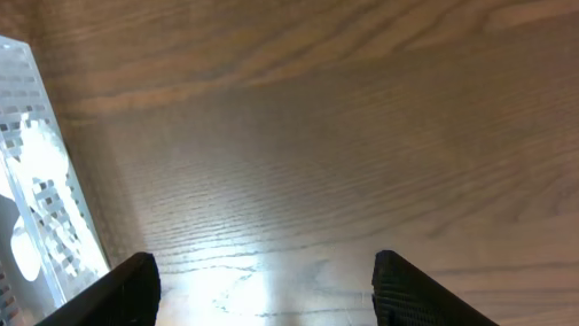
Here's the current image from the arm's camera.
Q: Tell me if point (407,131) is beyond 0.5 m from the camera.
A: no
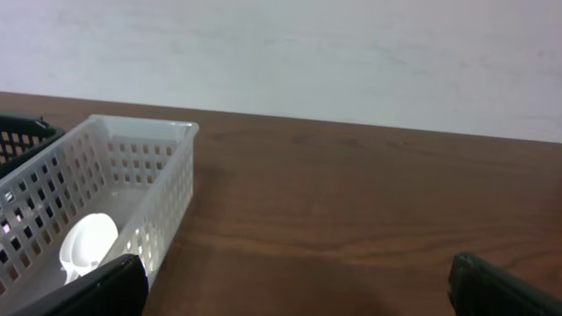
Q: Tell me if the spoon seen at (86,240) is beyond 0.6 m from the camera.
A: no
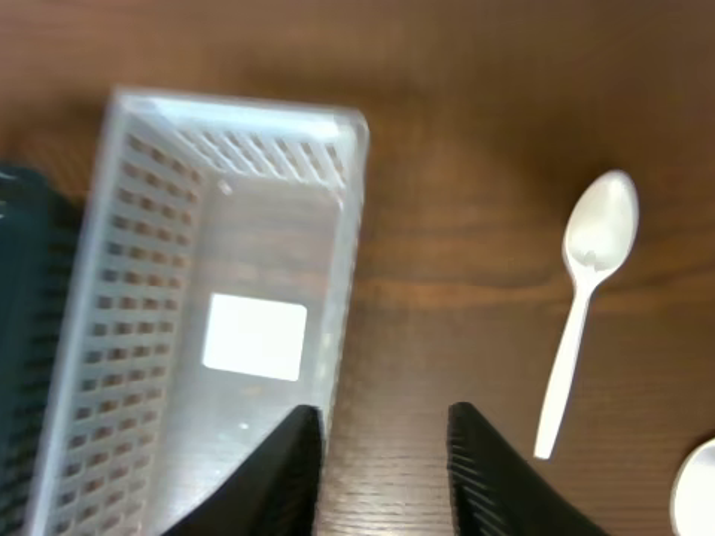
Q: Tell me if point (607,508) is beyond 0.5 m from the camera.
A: no
